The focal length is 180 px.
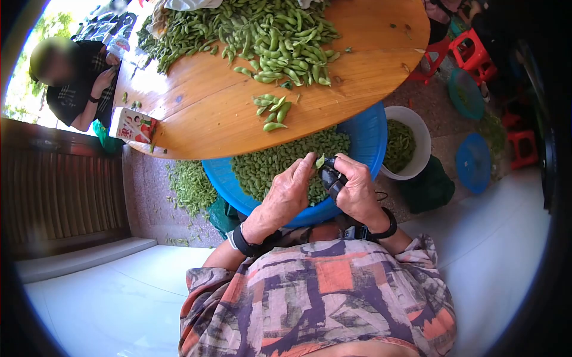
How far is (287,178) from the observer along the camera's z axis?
27.9 centimetres

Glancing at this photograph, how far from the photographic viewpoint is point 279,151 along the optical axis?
0.44 metres

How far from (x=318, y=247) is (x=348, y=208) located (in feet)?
0.28

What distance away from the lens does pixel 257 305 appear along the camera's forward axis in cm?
20.0

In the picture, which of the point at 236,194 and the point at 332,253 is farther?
the point at 236,194

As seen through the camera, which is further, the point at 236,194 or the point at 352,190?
the point at 236,194

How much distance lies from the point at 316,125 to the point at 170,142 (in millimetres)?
299

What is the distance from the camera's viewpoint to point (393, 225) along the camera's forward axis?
0.862 feet

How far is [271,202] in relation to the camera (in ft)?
0.95

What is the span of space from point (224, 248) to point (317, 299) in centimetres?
20.1

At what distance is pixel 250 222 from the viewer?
12.26 inches

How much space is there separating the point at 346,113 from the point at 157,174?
1462 millimetres

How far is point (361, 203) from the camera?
247 millimetres

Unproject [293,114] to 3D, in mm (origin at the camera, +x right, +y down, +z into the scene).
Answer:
(28, -91, 298)

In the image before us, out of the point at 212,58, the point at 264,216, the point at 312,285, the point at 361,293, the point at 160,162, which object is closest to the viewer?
the point at 361,293

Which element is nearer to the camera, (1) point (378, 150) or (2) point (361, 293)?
(2) point (361, 293)

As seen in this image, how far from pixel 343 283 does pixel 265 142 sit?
0.847ft

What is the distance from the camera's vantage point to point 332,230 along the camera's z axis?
0.33m

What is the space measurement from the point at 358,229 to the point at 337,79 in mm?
277

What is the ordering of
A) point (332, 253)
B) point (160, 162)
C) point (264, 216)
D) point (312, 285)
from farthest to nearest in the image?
point (160, 162) > point (264, 216) > point (332, 253) > point (312, 285)

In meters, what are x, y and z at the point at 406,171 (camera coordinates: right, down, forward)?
(0.630, 0.014, 0.727)

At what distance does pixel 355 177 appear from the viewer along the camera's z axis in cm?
25.0

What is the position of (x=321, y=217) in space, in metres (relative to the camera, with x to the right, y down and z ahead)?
(0.092, 0.100, 0.359)
